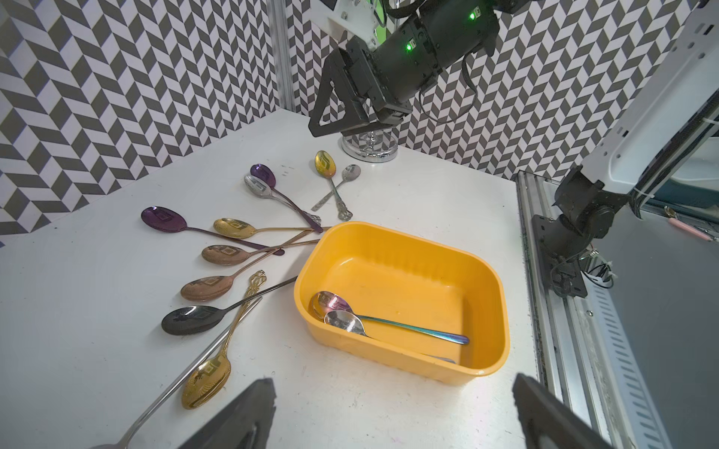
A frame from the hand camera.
Q1. What's the sideways correction so the jaws line up with the storage box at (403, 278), in cm?
A1. 3.9 cm right

Q2. What lateral offset separates the black spoon at (188, 320) from the gripper's fingertips, in cm?
A2. 21.3 cm left

Q3. how far do the fingers have to go forward to get to the black spoon at (188, 320)
Measure in cm.
A3. 15.0 cm

Q4. Is the gold spoon at (208, 378) positioned to the left or right of the gripper in this frame?
A4. left

Q5. How far does the TCP still need to travel forward to reach the level of the storage box, in cm?
A5. 25.5 cm

